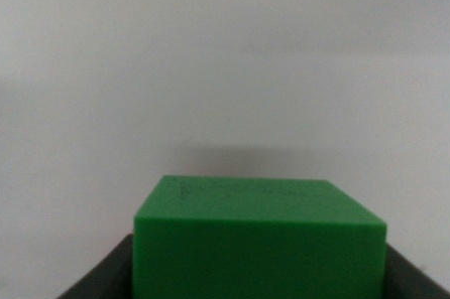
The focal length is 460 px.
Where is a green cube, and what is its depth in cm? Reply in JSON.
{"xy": [258, 257], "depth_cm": 9.8}
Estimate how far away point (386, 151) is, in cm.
25.7
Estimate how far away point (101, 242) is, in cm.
26.5
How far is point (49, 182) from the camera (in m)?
0.27
